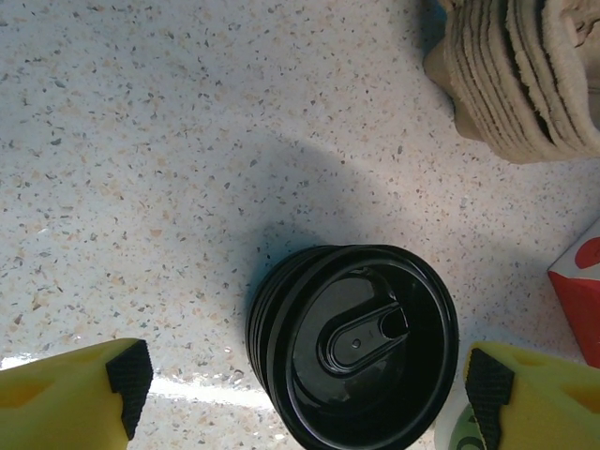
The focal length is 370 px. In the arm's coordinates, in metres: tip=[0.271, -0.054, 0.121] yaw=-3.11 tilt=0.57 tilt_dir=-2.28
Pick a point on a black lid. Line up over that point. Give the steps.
Black lid: pixel (352, 328)
Going straight down, the gripper lands at: (223, 276)
Error right in the picture ~ 0.049 m
Error up in the picture ~ -0.019 m
Picture right, in the arm's axes = (cos(yaw), sin(yaw)) = (cos(-3.11), sin(-3.11)) = (-1.000, -0.032)
Picture up, in the arm's axes = (-sin(yaw), cos(yaw)) = (0.032, -1.000)
Move = error right * picture right + error up * picture up = 0.049 * (-1.000, -0.032) + (-0.019) * (0.032, -1.000) = (-0.050, 0.017) m
Target = tip + move = (0.271, -0.054) + (-0.050, 0.017) = (0.221, -0.037) m
Length of the move = sqrt((-0.050)**2 + 0.017**2) = 0.053 m
Lined up before moving (within 0.02 m)? 0.053 >= 0.02, so no
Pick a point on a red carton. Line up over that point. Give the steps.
Red carton: pixel (574, 274)
Going straight down, the gripper lands at: (223, 276)
Error right in the picture ~ 0.259 m
Error up in the picture ~ -0.015 m
Picture right, in the arm's axes = (cos(yaw), sin(yaw)) = (cos(-3.11), sin(-3.11)) = (-1.000, -0.032)
Picture up, in the arm's axes = (-sin(yaw), cos(yaw)) = (0.032, -1.000)
Move = error right * picture right + error up * picture up = 0.259 * (-1.000, -0.032) + (-0.015) * (0.032, -1.000) = (-0.259, 0.007) m
Target = tip + move = (0.271, -0.054) + (-0.259, 0.007) = (0.012, -0.047) m
Length of the move = sqrt((-0.259)**2 + 0.007**2) = 0.259 m
Lined up before moving (within 0.02 m)? 0.259 >= 0.02, so no
